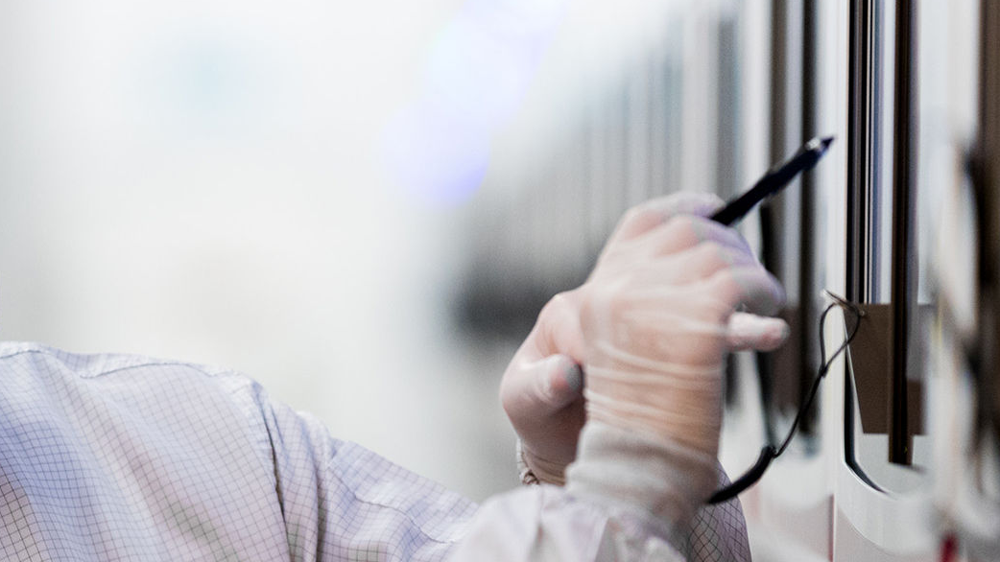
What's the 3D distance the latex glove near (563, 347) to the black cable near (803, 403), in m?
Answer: 0.139 m
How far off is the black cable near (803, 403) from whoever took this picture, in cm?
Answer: Maybe 106.6 cm.
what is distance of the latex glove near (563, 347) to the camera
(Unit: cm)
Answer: About 109.0 cm.
